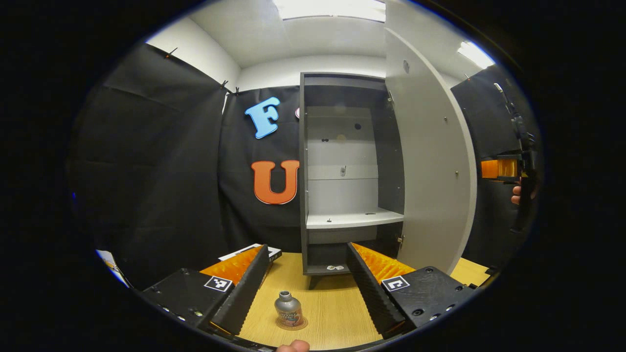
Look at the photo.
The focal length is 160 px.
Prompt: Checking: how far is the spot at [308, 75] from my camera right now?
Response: 484 mm or so.

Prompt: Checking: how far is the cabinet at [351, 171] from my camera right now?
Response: 699 mm or so.

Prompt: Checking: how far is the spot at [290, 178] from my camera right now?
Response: 868 mm or so.

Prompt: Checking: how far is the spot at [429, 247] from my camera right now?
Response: 286 mm or so.

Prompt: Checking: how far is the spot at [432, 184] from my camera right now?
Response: 318 mm or so.

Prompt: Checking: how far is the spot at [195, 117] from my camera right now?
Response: 693 mm or so.

